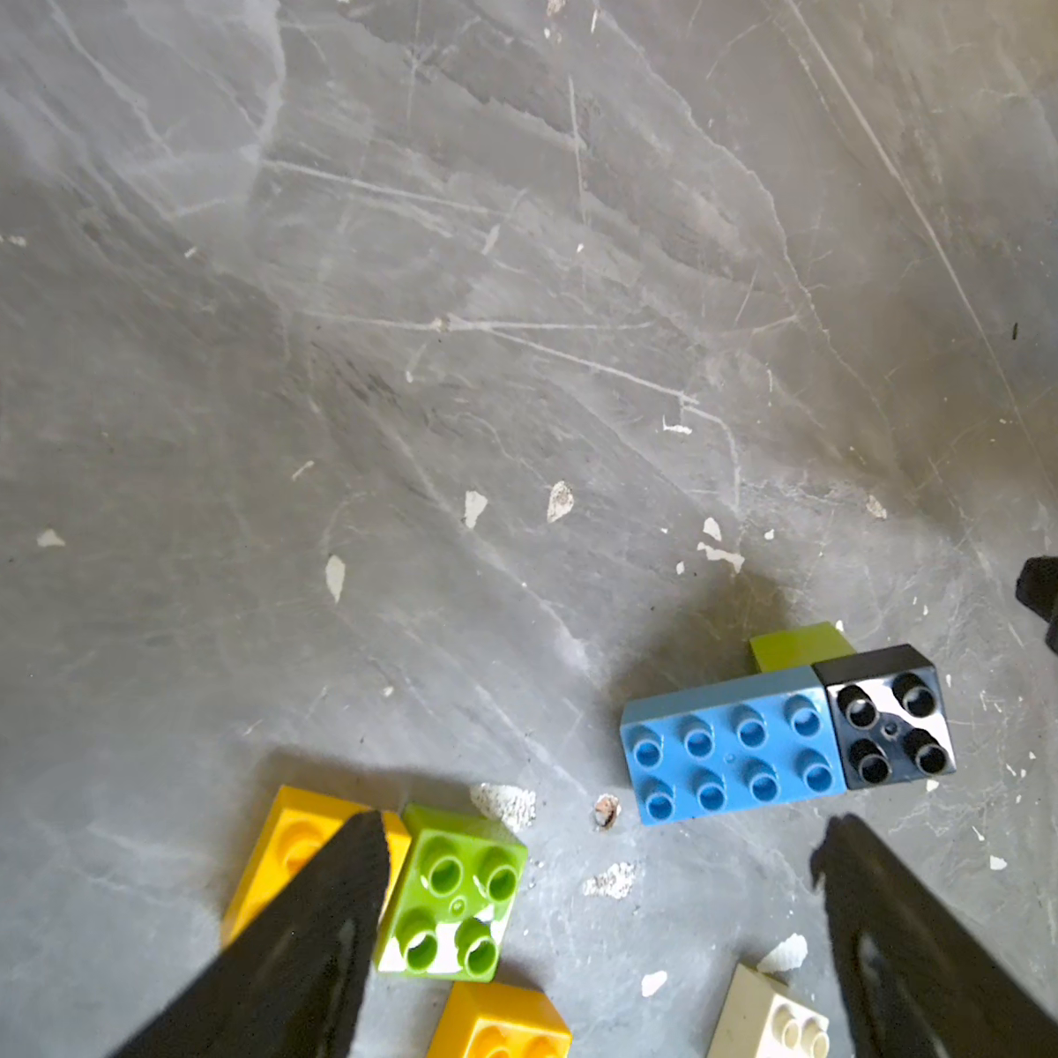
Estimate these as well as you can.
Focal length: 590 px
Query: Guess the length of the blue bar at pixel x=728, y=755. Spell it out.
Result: six centimetres
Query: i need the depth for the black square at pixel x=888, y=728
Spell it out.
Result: eighteen centimetres
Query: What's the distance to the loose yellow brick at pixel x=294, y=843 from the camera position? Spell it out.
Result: thirteen centimetres
